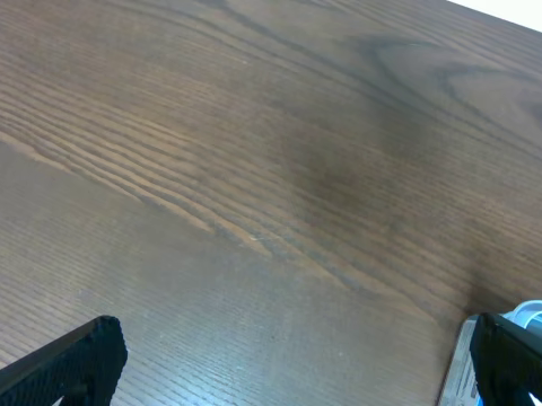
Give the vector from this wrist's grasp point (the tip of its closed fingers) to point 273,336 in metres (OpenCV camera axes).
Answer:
(-0.001, 0.084, 0.227)

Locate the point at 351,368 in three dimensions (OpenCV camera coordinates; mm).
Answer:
(70, 143, 313)

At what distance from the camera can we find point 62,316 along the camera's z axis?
33.3 centimetres

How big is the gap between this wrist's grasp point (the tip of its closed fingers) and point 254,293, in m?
0.24

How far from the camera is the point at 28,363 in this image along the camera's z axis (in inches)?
2.81

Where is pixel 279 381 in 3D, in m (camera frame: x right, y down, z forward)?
(0.008, 0.153, 0.312)

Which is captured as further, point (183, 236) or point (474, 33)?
point (474, 33)

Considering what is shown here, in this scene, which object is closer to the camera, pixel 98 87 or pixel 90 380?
pixel 90 380

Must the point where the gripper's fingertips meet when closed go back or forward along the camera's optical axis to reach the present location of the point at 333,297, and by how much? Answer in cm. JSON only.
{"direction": "forward", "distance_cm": 23.3}

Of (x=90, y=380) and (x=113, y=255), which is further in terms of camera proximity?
(x=113, y=255)

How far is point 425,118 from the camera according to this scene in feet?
1.21

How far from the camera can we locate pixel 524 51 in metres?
0.39

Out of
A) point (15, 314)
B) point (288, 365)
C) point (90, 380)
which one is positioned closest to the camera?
point (90, 380)

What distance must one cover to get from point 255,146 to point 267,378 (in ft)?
0.70

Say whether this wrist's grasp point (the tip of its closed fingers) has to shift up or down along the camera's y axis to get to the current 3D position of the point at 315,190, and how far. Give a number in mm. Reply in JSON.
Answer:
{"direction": "up", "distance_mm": 46}

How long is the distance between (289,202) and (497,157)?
21.5cm

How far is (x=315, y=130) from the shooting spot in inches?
14.59

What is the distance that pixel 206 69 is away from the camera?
0.39 metres

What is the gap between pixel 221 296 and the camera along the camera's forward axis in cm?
33.3

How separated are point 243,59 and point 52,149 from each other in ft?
0.70

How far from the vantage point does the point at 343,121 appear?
372mm

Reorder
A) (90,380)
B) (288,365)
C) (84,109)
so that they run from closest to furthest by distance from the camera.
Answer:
(90,380) < (288,365) < (84,109)

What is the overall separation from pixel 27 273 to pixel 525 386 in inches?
15.31

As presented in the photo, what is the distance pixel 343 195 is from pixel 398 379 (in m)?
0.17

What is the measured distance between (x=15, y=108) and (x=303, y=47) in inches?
12.11

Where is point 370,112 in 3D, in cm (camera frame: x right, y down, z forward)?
(10.3, -9.4, 37.3)

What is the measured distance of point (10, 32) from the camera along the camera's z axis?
0.41 metres
